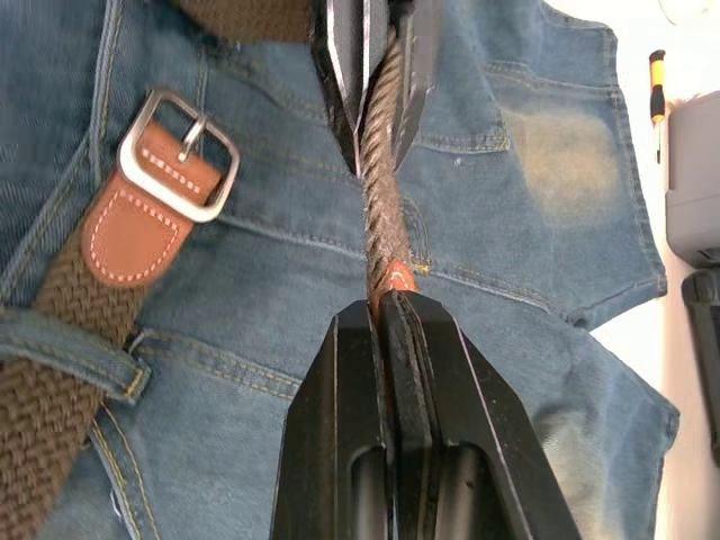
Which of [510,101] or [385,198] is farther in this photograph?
[510,101]

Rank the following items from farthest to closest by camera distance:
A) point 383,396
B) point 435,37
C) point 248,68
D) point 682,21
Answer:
point 682,21 → point 248,68 → point 435,37 → point 383,396

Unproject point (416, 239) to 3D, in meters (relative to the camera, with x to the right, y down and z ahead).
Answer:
(0.033, -0.017, 0.269)

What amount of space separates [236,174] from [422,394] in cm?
17.1

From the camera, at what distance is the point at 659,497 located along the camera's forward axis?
1.288 ft

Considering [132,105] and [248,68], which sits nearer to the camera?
[132,105]

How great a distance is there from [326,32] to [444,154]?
201 millimetres

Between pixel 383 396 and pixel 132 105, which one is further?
pixel 132 105

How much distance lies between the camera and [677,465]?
41.8cm

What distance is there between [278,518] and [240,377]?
0.516 ft

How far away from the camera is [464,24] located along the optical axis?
325mm

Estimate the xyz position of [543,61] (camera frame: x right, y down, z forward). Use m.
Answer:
(0.160, -0.180, 0.388)

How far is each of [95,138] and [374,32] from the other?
0.382ft

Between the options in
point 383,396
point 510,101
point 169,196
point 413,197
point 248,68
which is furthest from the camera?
point 510,101

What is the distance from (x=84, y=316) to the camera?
148 millimetres

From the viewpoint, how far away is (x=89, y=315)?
0.150 m

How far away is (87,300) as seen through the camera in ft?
0.487

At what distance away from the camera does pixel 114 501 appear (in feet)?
0.546

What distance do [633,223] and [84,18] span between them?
0.460 metres

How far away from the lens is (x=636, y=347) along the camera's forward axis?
0.410 m

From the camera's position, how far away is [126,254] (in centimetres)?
15.6

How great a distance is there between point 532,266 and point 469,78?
0.143 m

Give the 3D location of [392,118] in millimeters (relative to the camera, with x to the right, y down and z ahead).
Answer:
(8, -38, 114)
